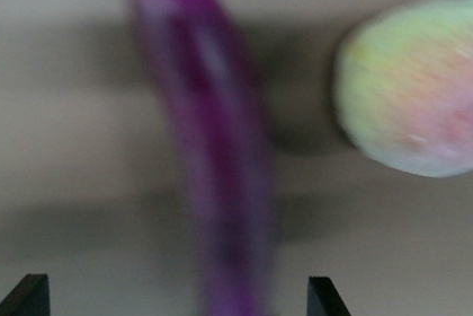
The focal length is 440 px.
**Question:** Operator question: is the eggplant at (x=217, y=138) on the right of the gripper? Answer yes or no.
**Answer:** yes

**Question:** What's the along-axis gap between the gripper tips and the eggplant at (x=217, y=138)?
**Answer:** 16mm

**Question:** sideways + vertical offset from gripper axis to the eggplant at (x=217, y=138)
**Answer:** 15mm right, 54mm up

